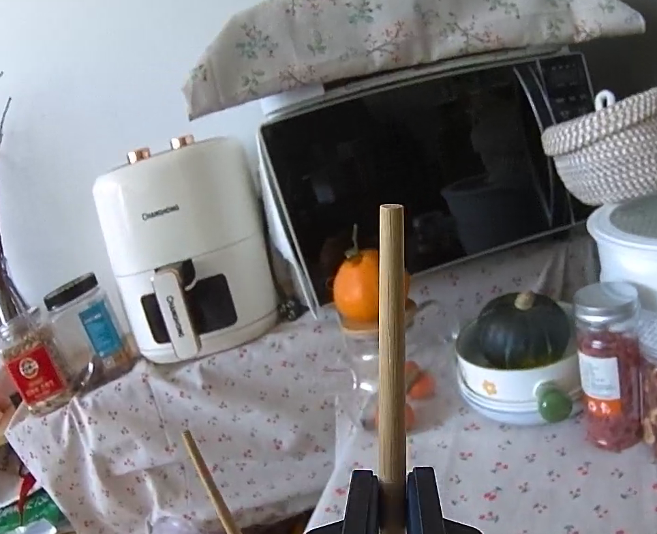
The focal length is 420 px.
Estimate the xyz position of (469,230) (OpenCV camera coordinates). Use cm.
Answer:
(18.8, -5.1, 65.6)

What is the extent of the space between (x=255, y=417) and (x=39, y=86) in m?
0.762

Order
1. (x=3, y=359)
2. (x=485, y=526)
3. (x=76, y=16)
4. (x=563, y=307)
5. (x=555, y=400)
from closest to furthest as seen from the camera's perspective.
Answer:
(x=485, y=526) < (x=555, y=400) < (x=563, y=307) < (x=3, y=359) < (x=76, y=16)

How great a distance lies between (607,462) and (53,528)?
31.77 inches

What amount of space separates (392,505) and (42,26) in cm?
107.2

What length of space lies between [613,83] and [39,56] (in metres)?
1.046

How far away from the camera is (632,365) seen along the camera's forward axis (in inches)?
14.05

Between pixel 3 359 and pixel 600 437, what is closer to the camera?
pixel 600 437

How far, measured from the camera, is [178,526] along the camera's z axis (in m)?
0.624

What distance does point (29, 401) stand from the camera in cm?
65.8

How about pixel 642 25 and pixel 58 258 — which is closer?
pixel 642 25

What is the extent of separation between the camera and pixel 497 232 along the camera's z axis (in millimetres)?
661

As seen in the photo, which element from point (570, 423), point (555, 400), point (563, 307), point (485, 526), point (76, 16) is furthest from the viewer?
point (76, 16)

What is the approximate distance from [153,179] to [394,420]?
1.989ft

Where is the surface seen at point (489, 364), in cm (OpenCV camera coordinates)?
(16.6, 9.9, 49.2)

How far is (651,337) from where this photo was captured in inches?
13.39

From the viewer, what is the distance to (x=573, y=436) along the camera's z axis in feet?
1.403

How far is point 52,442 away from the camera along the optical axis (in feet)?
2.151

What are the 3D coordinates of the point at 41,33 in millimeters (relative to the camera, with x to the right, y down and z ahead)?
(-582, -487, 807)

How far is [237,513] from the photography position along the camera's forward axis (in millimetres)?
666

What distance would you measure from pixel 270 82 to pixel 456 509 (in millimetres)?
476

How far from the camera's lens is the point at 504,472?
41.6cm
